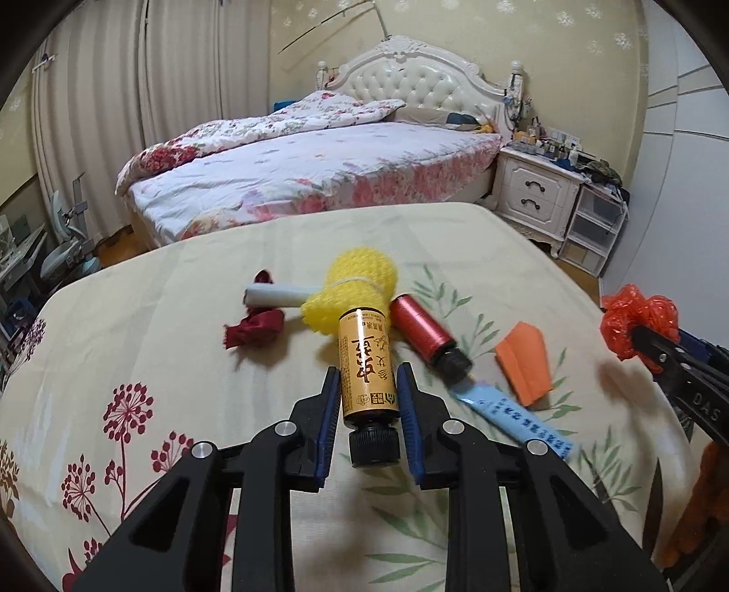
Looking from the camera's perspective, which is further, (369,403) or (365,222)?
(365,222)

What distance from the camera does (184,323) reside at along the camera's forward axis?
207mm

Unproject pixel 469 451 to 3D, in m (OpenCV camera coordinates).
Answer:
(0.028, 0.040, 0.066)

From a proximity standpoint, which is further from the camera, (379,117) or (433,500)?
(379,117)

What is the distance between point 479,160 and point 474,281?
121.0 centimetres

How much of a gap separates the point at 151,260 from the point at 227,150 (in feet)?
2.830

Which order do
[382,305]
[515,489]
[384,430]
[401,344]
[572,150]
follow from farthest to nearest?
[572,150] > [401,344] > [382,305] > [384,430] > [515,489]

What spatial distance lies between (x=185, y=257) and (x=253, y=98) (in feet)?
9.744

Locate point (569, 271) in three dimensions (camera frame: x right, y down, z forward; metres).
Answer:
(1.226, -0.216, 1.377)

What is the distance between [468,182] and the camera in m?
1.099

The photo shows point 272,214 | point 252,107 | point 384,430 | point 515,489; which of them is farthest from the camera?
point 252,107

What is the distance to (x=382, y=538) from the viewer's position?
103mm

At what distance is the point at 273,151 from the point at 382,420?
926mm

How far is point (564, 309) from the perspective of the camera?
220 millimetres

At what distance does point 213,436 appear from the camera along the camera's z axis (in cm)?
13.8

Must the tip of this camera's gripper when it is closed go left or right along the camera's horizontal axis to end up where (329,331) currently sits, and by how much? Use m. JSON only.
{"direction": "left", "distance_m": 0.024}

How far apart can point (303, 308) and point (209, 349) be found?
9.0cm

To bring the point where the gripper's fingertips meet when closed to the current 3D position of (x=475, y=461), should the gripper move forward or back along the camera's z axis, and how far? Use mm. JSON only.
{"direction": "back", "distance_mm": 68}

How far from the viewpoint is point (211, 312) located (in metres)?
0.218

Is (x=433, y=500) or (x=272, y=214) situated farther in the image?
(x=272, y=214)

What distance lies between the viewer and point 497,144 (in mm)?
1284

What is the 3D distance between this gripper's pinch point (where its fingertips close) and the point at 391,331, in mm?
79

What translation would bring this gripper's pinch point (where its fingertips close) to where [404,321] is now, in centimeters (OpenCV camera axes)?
(2.5, -2.4, 6.0)

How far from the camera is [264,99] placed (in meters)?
2.240

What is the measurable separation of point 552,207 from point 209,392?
5.841 feet

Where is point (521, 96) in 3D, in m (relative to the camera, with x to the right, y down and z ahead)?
(1.027, -1.404, 1.258)

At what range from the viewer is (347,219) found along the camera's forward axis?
33.7 centimetres
